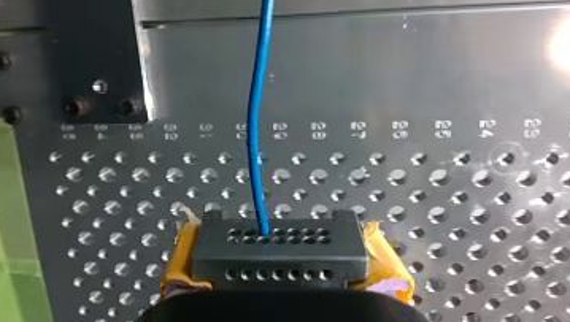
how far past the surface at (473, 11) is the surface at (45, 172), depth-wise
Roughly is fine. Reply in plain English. Along the depth axis, the surface at (45, 172) lies beyond the surface at (473, 11) by 5 cm.
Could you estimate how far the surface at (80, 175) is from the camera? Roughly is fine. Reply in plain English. From the viewpoint of this photo, the surface at (80, 175) is 27 cm away.
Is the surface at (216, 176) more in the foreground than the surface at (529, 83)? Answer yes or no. No
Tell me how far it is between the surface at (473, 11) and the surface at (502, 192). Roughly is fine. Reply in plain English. From the surface at (473, 11) to the surface at (502, 192) it is 9 cm.
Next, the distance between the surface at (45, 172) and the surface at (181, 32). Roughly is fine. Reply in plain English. Measured point to point, the surface at (45, 172) and the surface at (181, 32) are 12 cm apart.
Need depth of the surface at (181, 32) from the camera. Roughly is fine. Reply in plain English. The range from the camera to the surface at (181, 32) is 24 cm.
